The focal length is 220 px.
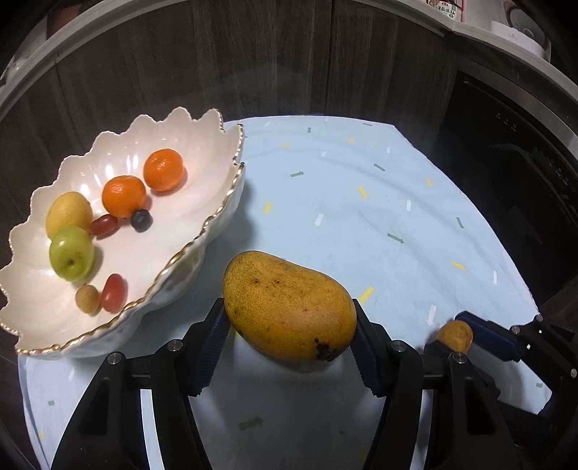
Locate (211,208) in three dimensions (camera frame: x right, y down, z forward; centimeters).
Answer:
(-5.8, -2.9, 16.2)

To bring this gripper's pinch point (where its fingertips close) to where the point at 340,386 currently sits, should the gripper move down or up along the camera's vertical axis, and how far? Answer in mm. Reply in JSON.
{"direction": "down", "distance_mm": 48}

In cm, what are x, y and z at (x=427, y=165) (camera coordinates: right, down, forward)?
(18.6, -10.7, 23.6)

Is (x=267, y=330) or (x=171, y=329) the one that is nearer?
(x=267, y=330)

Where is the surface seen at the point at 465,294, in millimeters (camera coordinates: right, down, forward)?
(148, 40, 137)

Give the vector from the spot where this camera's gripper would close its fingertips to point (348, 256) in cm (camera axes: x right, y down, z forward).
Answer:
(4.7, -2.7, 3.3)

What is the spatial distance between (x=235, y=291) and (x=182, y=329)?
6.2 centimetres

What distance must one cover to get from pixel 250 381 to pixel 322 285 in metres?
0.074

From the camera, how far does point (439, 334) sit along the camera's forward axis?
0.106 metres

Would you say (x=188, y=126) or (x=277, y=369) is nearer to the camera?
(x=277, y=369)

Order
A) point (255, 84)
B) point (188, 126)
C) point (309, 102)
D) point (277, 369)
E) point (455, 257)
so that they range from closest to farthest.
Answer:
point (277, 369) < point (455, 257) < point (188, 126) < point (255, 84) < point (309, 102)

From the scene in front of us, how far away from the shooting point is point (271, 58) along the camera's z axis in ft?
1.065

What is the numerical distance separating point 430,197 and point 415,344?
6.33 inches

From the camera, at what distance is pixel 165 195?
0.650 ft

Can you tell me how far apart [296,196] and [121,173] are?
0.220m

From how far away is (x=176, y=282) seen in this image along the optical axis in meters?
0.090

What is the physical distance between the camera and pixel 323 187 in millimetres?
210

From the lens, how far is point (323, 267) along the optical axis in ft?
0.519

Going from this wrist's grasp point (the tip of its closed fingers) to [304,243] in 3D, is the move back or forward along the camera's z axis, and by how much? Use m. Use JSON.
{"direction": "forward", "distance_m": 0.040}

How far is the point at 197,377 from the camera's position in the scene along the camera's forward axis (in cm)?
6.5

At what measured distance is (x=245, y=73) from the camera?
1.117ft

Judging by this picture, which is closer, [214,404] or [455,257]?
[214,404]

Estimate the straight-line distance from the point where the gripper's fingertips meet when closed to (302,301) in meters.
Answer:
0.042

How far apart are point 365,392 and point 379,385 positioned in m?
0.061

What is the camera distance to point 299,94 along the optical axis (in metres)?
0.409

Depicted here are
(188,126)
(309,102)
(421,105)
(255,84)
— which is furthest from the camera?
(421,105)

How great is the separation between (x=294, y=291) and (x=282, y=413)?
76mm
